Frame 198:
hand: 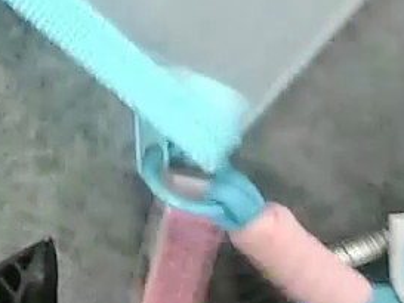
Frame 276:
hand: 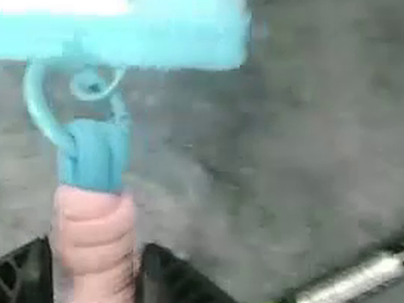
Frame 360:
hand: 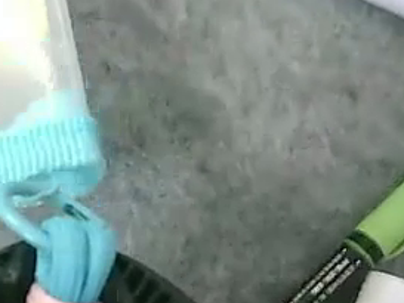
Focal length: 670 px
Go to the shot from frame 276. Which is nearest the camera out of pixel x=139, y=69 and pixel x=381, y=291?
pixel x=139, y=69
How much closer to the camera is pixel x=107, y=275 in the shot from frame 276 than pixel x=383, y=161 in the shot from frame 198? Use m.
0.050
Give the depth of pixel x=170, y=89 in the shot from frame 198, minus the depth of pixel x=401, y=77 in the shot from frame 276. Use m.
-0.040
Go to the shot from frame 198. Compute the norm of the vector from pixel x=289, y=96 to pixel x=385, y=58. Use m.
0.027
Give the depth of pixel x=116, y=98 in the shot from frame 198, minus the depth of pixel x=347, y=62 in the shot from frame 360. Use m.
-0.053
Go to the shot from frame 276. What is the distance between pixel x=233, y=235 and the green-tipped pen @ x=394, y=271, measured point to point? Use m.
0.045
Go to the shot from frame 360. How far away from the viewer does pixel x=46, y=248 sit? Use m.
0.116
